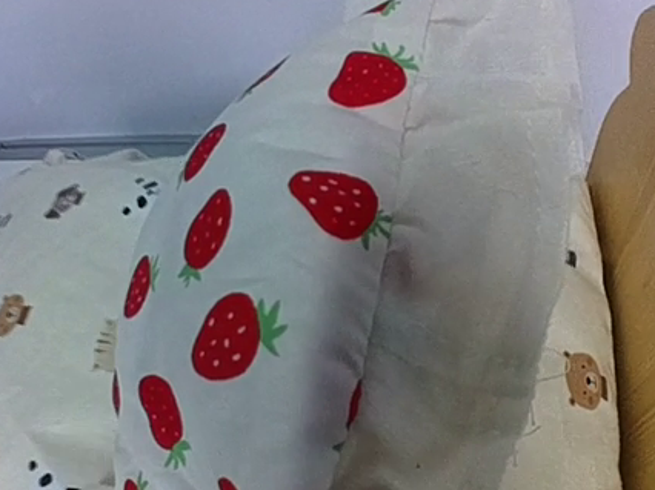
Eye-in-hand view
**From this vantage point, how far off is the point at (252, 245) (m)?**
0.097

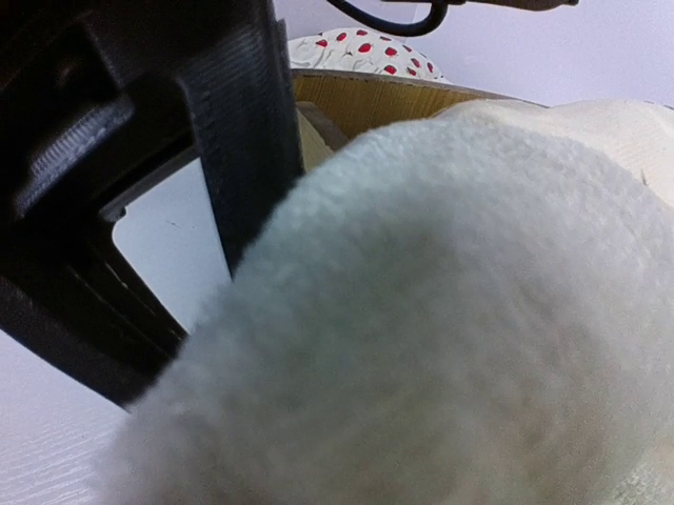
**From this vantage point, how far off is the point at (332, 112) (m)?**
0.148

